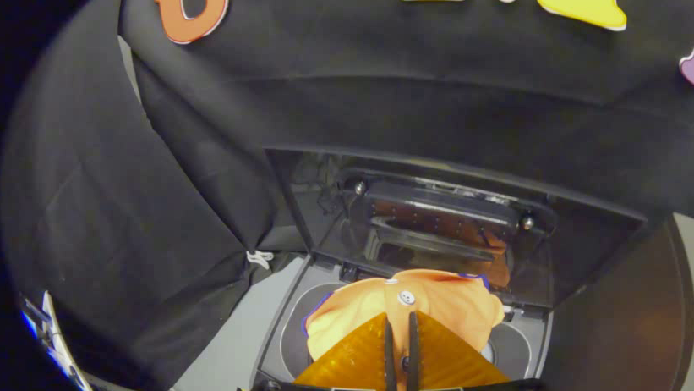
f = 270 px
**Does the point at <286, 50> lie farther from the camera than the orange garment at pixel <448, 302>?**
Yep.

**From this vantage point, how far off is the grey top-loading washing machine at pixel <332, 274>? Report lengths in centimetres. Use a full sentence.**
In this image, the depth of the grey top-loading washing machine at pixel <332, 274> is roughly 37.8 cm.

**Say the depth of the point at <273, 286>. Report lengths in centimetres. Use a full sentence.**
The point at <273, 286> appears at a camera distance of 127.2 cm.

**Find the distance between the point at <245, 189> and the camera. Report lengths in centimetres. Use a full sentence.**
The point at <245, 189> has a depth from the camera of 97.5 cm.

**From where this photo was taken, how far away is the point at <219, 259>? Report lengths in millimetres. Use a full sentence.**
The distance from the camera to the point at <219, 259> is 1079 mm.

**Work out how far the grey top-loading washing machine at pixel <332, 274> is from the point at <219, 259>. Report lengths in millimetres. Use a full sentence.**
The actual distance between the grey top-loading washing machine at pixel <332, 274> and the point at <219, 259> is close to 911 mm.

